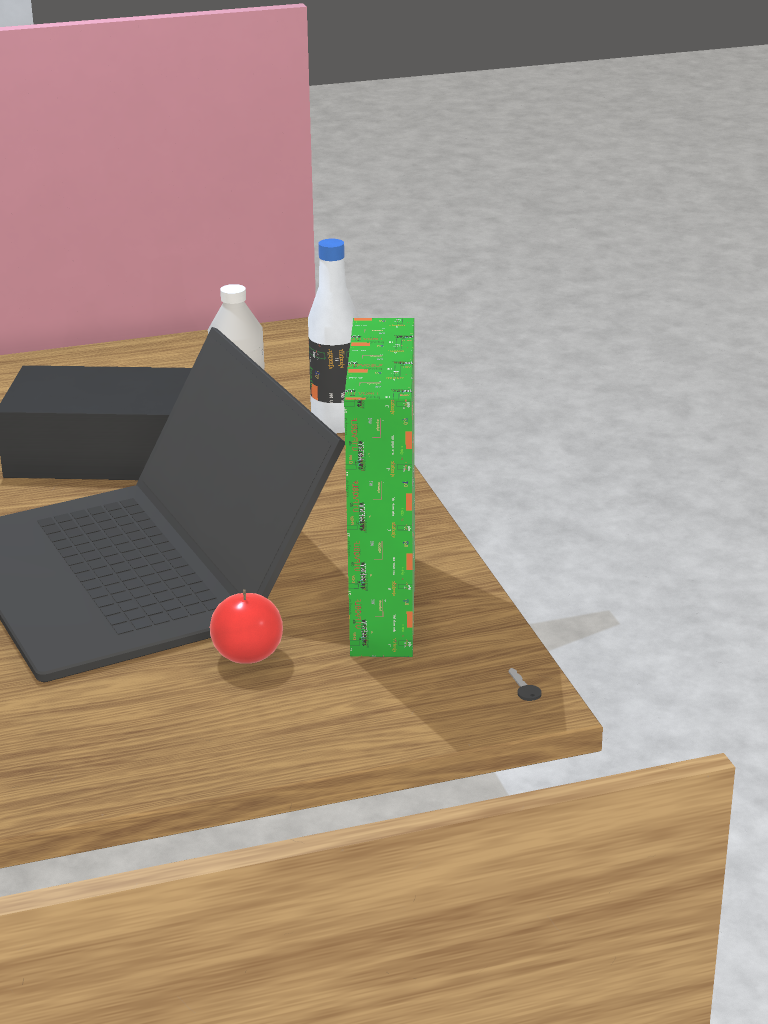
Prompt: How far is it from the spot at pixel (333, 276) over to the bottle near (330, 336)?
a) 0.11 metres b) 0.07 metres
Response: b) 0.07 metres

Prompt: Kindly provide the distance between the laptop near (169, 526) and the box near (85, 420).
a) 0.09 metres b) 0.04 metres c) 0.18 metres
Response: c) 0.18 metres

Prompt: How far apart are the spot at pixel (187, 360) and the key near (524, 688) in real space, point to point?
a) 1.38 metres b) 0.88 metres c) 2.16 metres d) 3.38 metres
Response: b) 0.88 metres

